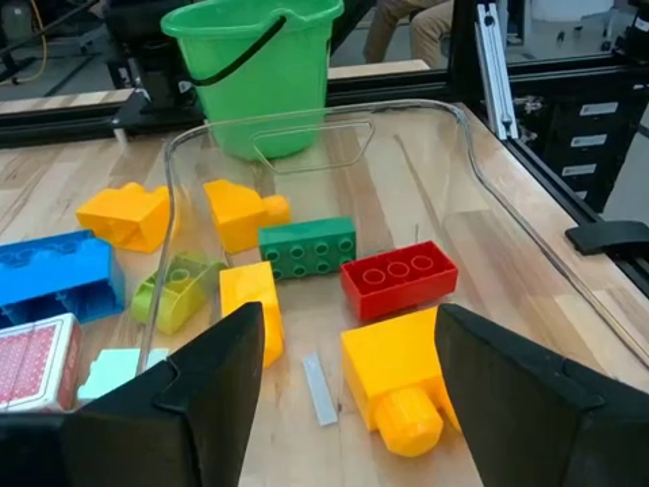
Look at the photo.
What's the physical length of the green brick seen at <307, 248>? Report lengths in m. 0.062 m
Would the green brick seen at <307, 248> make it through a 0.092 m-wide passage? True or false? True
How far does the green brick seen at <307, 248> sit from the blue brick seen at <58, 276>? Report lengths in m. 0.162 m
Let me know the depth of the green brick seen at <307, 248>. Report lengths in m. 0.286 m
camera to the blue brick seen at <58, 276> distance pls
Report lengths in m. 0.281 m
